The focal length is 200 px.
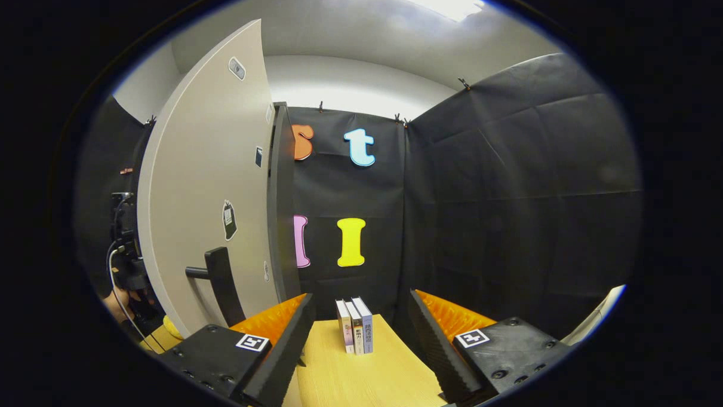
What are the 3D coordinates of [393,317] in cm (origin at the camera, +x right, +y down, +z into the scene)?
(19.3, 77.1, 95.2)

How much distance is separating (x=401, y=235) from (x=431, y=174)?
0.398 meters

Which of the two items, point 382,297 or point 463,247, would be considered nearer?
point 463,247

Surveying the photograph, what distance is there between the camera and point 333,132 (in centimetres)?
93.9

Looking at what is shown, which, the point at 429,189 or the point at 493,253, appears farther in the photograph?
the point at 429,189

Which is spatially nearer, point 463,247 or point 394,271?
point 463,247

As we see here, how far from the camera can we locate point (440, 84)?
1417mm

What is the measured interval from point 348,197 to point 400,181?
30.9 cm

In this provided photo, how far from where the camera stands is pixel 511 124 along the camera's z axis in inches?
17.48

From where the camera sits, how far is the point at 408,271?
928 mm

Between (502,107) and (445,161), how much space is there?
379 millimetres

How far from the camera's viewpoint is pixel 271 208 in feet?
1.120

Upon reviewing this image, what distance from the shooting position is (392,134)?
106.9 cm

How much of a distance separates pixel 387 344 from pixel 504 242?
1.879 ft

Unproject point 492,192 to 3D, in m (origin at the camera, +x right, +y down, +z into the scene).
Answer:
(0.446, -0.047, 0.543)

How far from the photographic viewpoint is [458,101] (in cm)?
66.4

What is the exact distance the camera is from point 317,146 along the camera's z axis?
90.1 cm
